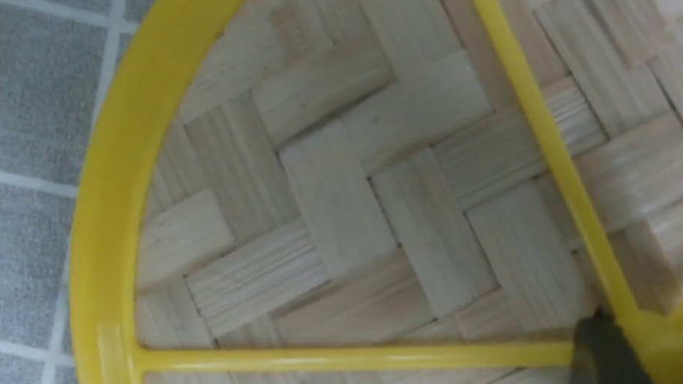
Input: From the camera, how far is the spot at [554, 71] in cm? Digits only.
Output: 13.2
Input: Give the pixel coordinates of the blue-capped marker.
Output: Not in this picture.
Input: Work out how far the woven lid at [355, 199] is from the camera's viewpoint. [cm] Digits only.
Output: 13.9
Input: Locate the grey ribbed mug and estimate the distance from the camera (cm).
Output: No grey ribbed mug in this image.
